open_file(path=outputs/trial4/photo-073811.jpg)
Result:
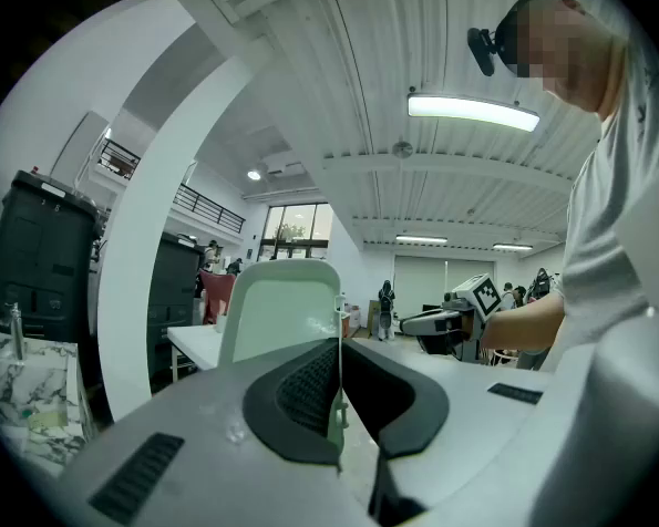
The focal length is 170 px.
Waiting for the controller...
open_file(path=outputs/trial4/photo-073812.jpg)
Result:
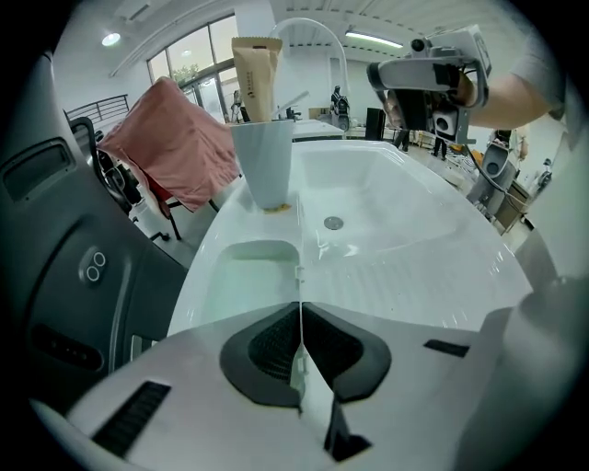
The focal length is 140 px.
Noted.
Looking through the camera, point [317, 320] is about 0.07 metres away.
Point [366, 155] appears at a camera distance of 0.40 metres.
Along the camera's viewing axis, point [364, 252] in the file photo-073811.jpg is 5.52 metres out.
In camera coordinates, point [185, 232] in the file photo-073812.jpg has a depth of 0.99 metres.
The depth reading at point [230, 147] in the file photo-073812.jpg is 0.76 metres.
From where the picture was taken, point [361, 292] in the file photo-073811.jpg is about 5.29 metres away.
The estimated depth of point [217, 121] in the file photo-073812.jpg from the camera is 0.56 metres.
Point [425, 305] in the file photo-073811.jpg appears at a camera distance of 4.23 metres.
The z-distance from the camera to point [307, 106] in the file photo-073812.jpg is 3.16 metres.
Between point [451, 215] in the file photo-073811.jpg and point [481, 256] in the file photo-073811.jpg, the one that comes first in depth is point [451, 215] in the file photo-073811.jpg.
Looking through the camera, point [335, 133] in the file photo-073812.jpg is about 0.75 metres away.
